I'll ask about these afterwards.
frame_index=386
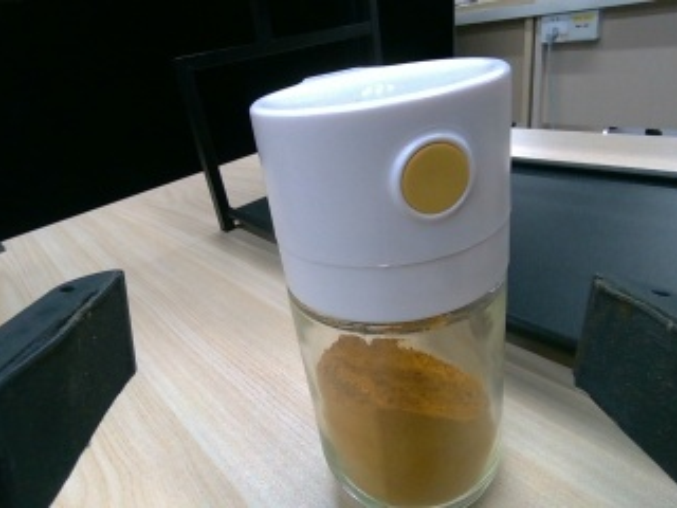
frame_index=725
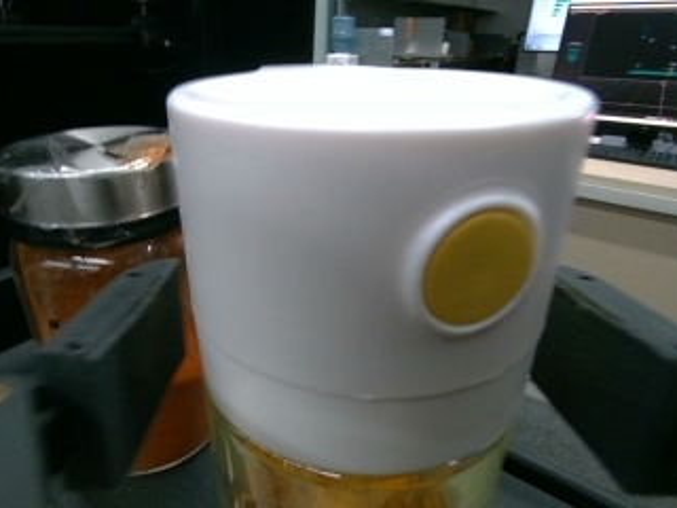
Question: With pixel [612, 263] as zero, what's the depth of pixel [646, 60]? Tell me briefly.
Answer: Just about 24 cm.

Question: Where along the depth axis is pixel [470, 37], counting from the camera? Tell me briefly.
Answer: About 562 cm.

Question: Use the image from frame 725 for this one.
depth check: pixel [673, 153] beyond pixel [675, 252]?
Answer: Yep.

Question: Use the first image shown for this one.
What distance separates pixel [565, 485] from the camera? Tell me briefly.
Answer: 16 cm, roughly.

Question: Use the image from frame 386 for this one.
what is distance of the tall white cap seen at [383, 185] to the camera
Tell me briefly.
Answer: Roughly 9 cm from the viewpoint.

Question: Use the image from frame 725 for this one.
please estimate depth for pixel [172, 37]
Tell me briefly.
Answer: Pixel [172, 37] sits about 126 cm away.

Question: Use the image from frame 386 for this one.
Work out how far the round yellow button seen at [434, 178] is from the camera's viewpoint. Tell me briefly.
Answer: Its depth is about 9 cm.

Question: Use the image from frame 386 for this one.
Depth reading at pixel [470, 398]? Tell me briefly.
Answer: Roughly 13 cm.

